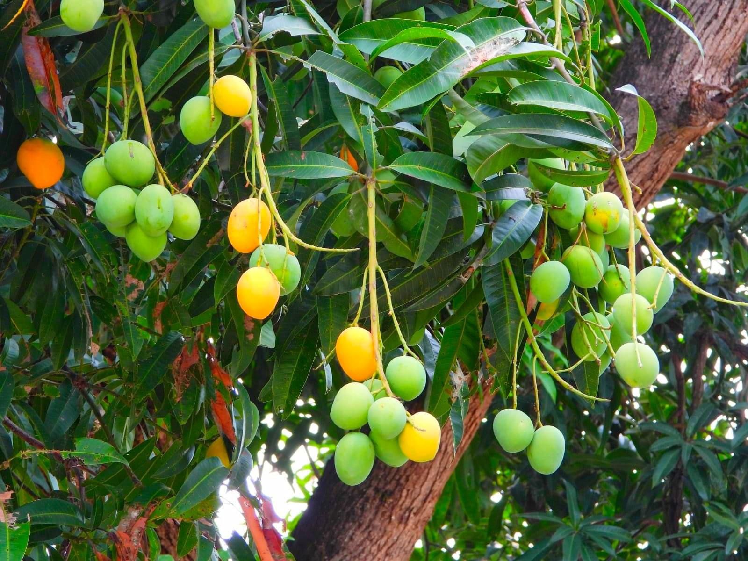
camera-to-green leaf at pixel (452,62) distance ... 1.89 meters
width across the green leaf at pixel (452,62) ... 0.06 meters
the orange ripe mango at pixel (356,353) tip-to-tip length ... 0.08 meters
the cluster of mangoes at pixel (593,280) length estimate ... 0.45 meters
distance between the fruit stem at pixel (372,279) and the green leaf at pixel (452,62) ... 0.37 meters
camera depth of the fruit stem at pixel (372,279) ... 1.77 meters
camera range to the cluster of mangoes at pixel (593,280) ... 2.01 meters
distance the cluster of mangoes at pixel (593,280) to the orange ripe mango at pixel (356,353) ... 0.45 meters
